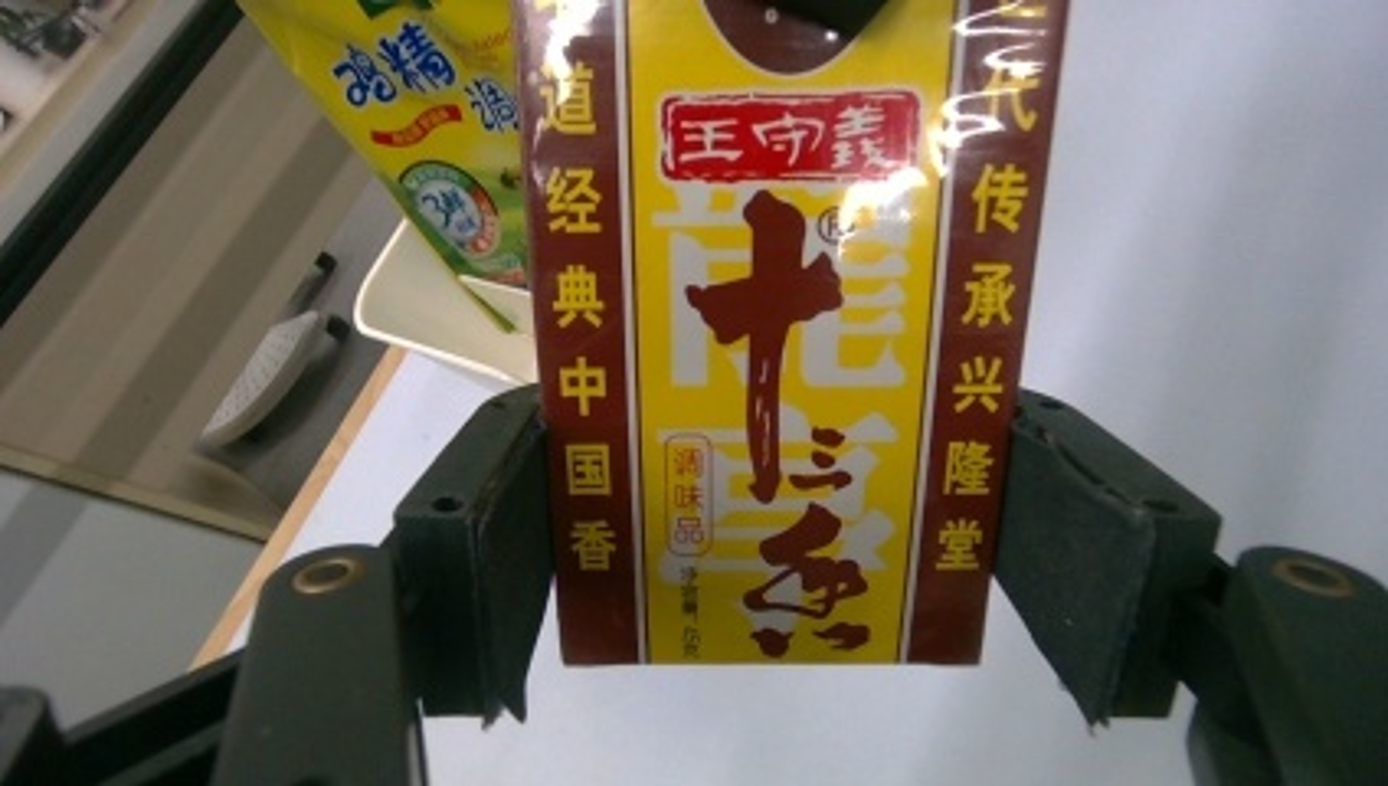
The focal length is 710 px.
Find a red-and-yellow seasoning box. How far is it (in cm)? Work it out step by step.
Pixel: (787, 171)
Opposite edges: (538, 332), (1022, 332)
Size in pixels = 1022 - 538 = 484 px
Real size ≈ 5.3 cm
Depth = focal length × real size / size in pixels = 710 × 5.3 / 484 = 7.8 cm
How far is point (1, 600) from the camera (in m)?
1.05
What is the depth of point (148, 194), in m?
1.11
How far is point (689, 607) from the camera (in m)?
0.09
